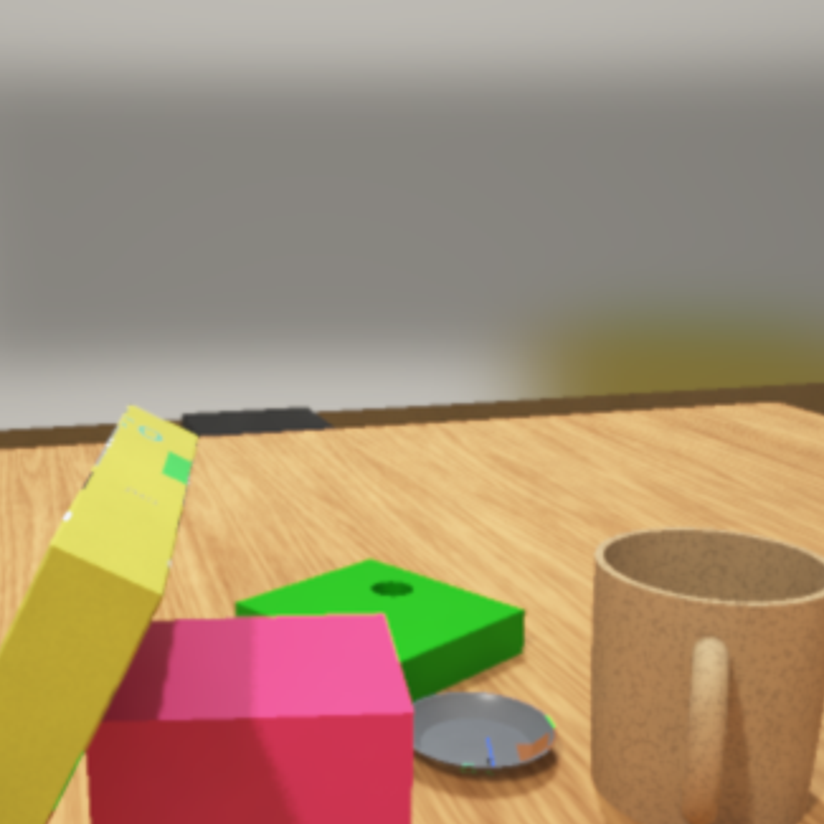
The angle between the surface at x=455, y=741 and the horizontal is 0°.
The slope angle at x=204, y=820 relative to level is 90°.
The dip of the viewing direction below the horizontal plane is 12°.
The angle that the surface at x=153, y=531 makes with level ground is 28°.
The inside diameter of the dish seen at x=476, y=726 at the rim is 2 in.
